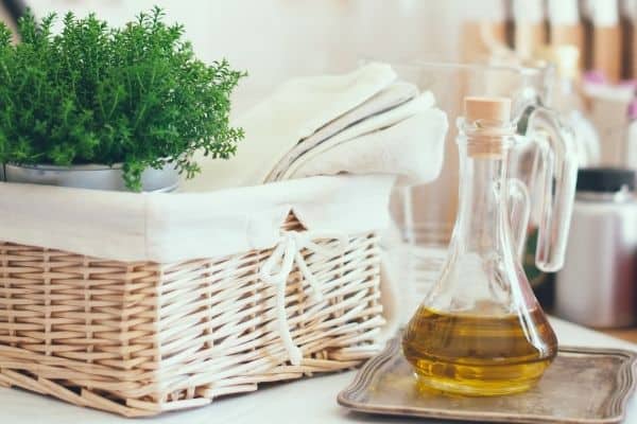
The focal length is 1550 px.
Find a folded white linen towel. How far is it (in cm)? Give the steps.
Pixel: (288, 123)
Edges: (186, 191), (381, 64)
Size in the image = √((381 - 186)² + (191 - 64)²) = 233 px
Real size ≈ 15.4 cm
Depth = focal length × real size / size in the image = 1550 × 15.4 / 233 = 102.4 cm
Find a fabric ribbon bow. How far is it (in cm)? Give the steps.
Pixel: (286, 267)
Edges: (290, 360), (308, 231)
Size in the image = √((308 - 290)² + (360 - 231)²) = 130 px
Real size ≈ 8.0 cm
Depth = focal length × real size / size in the image = 1550 × 8.0 / 130 = 95.4 cm
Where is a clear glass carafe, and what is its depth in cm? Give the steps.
Pixel: (489, 267)
Edges: (472, 394), (509, 100)
Size in the image = √((509 - 472)² + (394 - 100)²) = 296 px
Real size ≈ 17.9 cm
Depth = focal length × real size / size in the image = 1550 × 17.9 / 296 = 93.7 cm
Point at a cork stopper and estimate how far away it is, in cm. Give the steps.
Pixel: (487, 125)
Edges: (486, 157), (488, 98)
Size in the image = √((488 - 486)² + (157 - 98)²) = 59 px
Real size ≈ 3.5 cm
Depth = focal length × real size / size in the image = 1550 × 3.5 / 59 = 91.9 cm
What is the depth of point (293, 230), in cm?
96.7
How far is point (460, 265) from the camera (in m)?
0.951
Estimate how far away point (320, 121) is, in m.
0.993
